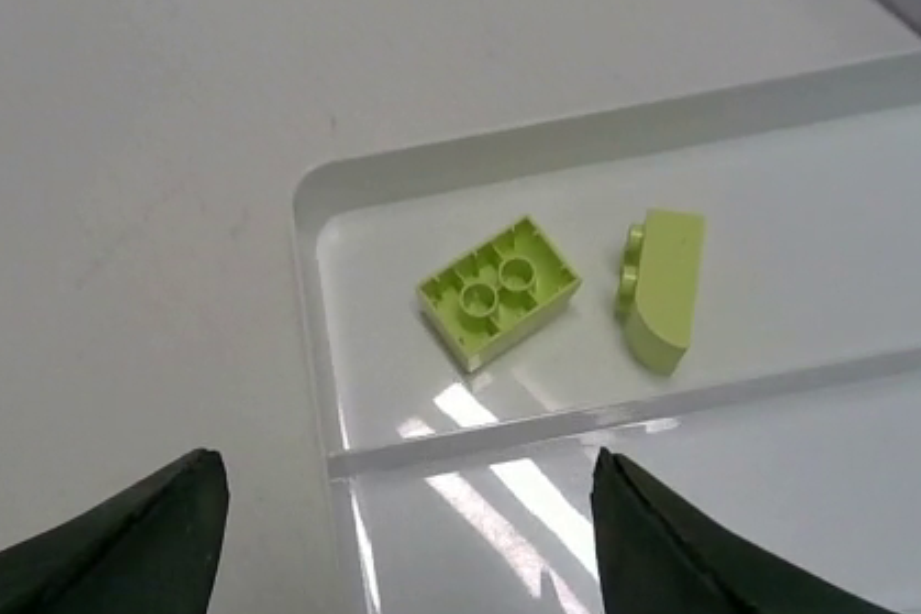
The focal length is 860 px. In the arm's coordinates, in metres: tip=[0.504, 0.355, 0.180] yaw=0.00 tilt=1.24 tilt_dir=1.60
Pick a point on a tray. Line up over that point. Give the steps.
Tray: at (906, 403)
Going straight down, the gripper lands at: (453, 580)
Offset right in the image ≈ 0.156 m
Offset up in the image ≈ 0.059 m
Image right, in the arm's axes = (cos(yaw), sin(yaw)) = (cos(0.00), sin(0.00)) = (1.000, 0.000)
Image up, in the arm's axes = (-sin(yaw), cos(yaw)) = (0.000, 1.000)
Move = offset right × image right + offset up × image up = 0.156 × (1.000, 0.000) + 0.059 × (0.000, 1.000) = (0.156, 0.059) m
New position = tip + move = (0.504, 0.355) + (0.156, 0.059) = (0.660, 0.414) m
Length of the move = √(0.156² + 0.059²) = 0.167 m
Lined up already (within 0.02 m)? 0.167 ≥ 0.02, so no
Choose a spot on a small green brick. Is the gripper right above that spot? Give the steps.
Small green brick: at (515, 282)
Going straight down, the gripper lands at: (453, 580)
Offset right in the image ≈ 0.022 m
Offset up in the image ≈ 0.101 m
Image right, in the arm's axes = (cos(yaw), sin(yaw)) = (cos(0.00), sin(0.00)) = (1.000, 0.000)
Image up, in the arm's axes = (-sin(yaw), cos(yaw)) = (0.000, 1.000)
Move = offset right × image right + offset up × image up = 0.022 × (1.000, 0.000) + 0.101 × (0.000, 1.000) = (0.022, 0.101) m
New position = tip + move = (0.504, 0.355) + (0.022, 0.101) = (0.526, 0.456) m
Length of the move = √(0.022² + 0.101²) = 0.103 m
Lined up (within 0.02 m)? 0.103 ≥ 0.02, so no
